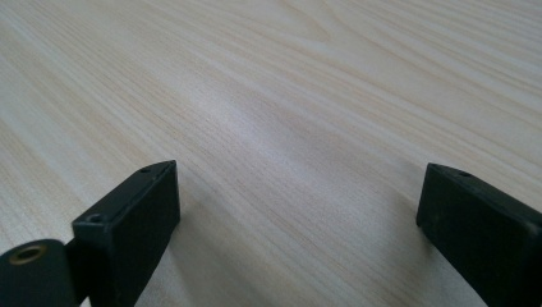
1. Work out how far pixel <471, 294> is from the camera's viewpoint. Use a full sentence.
Pixel <471, 294> sits 0.090 m from the camera.
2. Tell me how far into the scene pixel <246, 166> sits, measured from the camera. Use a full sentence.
The distance from the camera to pixel <246, 166> comes out to 0.111 m.
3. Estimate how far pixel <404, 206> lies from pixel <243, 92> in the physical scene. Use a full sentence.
Pixel <404, 206> lies at a distance from pixel <243, 92> of about 0.083 m.
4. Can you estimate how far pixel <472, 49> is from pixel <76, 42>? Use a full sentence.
Between pixel <76, 42> and pixel <472, 49>, the distance is 0.208 m.
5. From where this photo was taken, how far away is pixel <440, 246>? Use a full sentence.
The depth of pixel <440, 246> is 0.079 m.
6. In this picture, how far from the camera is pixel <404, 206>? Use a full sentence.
The depth of pixel <404, 206> is 0.103 m.
